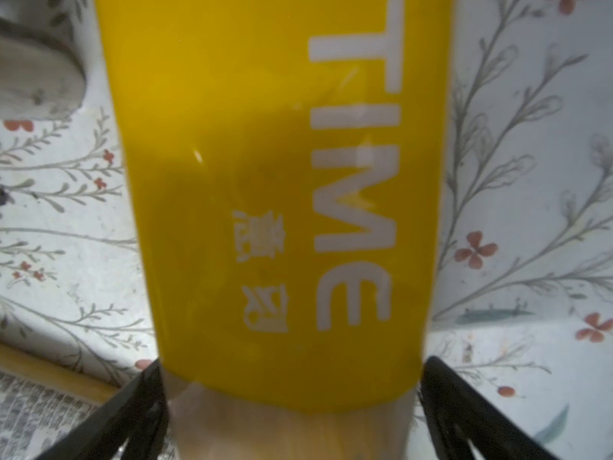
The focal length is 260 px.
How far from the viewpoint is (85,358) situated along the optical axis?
0.380 feet

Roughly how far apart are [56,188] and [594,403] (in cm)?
23.8

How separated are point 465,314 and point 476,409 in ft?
0.141

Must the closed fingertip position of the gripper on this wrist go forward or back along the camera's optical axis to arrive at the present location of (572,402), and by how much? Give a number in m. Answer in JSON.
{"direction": "forward", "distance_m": 0.025}

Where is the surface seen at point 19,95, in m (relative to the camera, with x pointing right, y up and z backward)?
(-0.075, 0.033, -0.064)

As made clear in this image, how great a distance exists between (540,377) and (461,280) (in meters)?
0.061

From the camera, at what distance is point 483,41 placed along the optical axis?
0.252ft

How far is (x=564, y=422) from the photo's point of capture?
0.408 feet

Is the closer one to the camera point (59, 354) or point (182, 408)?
point (182, 408)

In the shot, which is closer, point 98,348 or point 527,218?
point 527,218

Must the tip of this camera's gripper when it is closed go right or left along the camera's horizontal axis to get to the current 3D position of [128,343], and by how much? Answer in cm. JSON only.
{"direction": "left", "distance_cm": 7.5}

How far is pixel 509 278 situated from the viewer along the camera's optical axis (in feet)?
0.333

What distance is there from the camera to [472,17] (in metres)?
0.075

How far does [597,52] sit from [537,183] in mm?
37

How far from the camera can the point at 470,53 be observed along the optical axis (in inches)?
3.05

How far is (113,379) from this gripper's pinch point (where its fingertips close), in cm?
9.2

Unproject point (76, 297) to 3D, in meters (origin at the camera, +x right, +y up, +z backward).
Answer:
(-0.097, -0.026, -0.105)

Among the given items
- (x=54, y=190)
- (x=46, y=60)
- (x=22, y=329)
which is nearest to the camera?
(x=46, y=60)

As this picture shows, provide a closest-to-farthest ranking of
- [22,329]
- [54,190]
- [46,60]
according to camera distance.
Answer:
1. [46,60]
2. [54,190]
3. [22,329]

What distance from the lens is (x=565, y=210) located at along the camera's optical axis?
9.3 cm

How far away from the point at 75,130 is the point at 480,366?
179 mm

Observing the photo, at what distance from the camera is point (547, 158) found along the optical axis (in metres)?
0.087

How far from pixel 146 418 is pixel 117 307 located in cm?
4.9

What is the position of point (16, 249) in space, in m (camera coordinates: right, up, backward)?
(-0.115, -0.007, -0.098)

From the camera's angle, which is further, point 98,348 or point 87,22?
point 98,348

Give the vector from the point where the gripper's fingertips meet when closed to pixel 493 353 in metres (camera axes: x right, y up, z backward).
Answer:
(0.083, -0.001, -0.017)

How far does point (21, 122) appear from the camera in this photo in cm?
8.3
